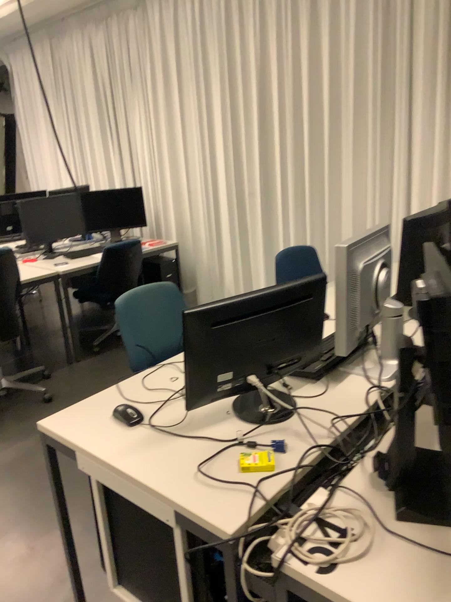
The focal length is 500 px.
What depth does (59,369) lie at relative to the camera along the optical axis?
3.77 m

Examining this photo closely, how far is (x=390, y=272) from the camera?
1722 millimetres

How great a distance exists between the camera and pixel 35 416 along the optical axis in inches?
123

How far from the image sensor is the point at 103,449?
1.36 meters

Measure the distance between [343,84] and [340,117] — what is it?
21cm

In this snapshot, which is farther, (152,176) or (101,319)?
(152,176)

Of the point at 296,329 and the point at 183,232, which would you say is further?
the point at 183,232

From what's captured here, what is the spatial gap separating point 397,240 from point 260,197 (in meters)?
2.19

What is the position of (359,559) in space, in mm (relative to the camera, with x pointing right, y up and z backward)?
(258, -506, -953)

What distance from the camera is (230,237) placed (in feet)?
14.3

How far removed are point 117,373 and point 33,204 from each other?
164 centimetres

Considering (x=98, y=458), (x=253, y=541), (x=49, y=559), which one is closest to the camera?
(x=253, y=541)

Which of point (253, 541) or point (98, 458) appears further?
point (98, 458)

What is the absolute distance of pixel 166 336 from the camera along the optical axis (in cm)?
228

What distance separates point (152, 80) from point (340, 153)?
2.05m

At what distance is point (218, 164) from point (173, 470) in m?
3.34

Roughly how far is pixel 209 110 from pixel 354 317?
302cm

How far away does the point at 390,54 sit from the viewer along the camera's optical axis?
121 inches

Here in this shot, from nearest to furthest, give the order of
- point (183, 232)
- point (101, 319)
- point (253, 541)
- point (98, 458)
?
point (253, 541) < point (98, 458) < point (101, 319) < point (183, 232)

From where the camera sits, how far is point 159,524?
4.39 feet

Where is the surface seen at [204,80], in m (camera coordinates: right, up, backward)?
(-0.17, 1.76, -4.10)

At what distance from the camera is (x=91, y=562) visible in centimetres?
185

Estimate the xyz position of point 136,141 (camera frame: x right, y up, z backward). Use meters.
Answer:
(-0.86, 1.48, -4.84)
